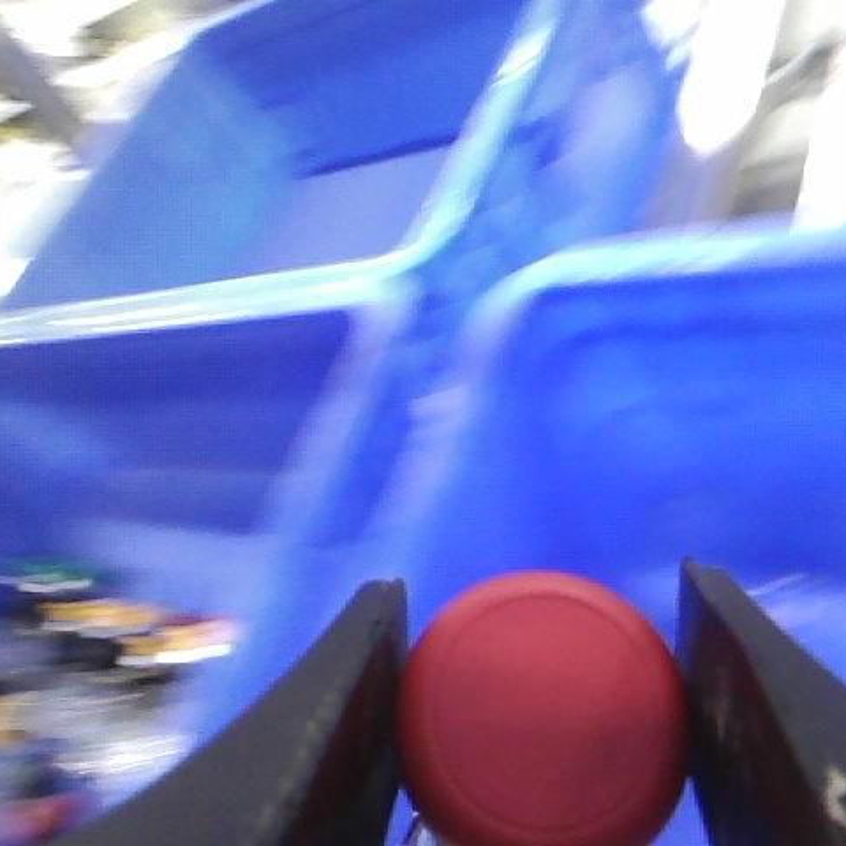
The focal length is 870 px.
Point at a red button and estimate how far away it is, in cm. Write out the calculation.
Position in the image: (545, 723)
Endpoints: (399, 709), (686, 709)
Span in the image = 686 − 399 = 287 px
Physical span ≈ 3.4 cm
Distance = focal length × physical span ÷ span in the image = 870 × 3.4 ÷ 287 = 10.3 cm
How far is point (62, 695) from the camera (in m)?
0.516
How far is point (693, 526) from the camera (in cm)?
41.3
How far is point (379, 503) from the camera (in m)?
0.344
